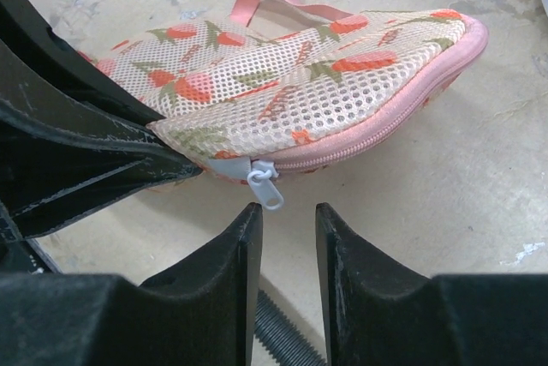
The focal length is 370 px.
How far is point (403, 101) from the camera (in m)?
0.122
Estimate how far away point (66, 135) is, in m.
0.107
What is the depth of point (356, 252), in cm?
9.3
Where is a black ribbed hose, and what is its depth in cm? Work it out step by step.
Position in the image: (286, 344)
Edges: (268, 352), (296, 328)
Size in pixels = sqrt((296 - 268)^2 + (352 - 328)^2) = 37 px
Actual size ≈ 2.4 cm
Depth = focal length * actual size / size in pixels = 370 * 2.4 / 37 = 24.0 cm
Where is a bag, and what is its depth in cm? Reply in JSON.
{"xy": [276, 105], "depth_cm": 12.7}
